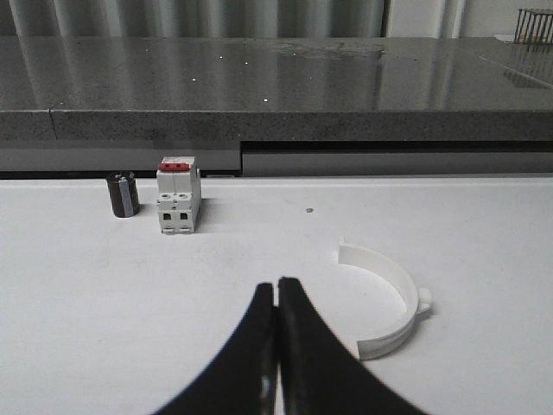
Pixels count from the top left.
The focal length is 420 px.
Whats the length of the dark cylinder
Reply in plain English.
Measured along its longest side, the dark cylinder is about 5 cm.
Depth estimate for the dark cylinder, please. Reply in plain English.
The depth of the dark cylinder is 48 cm.
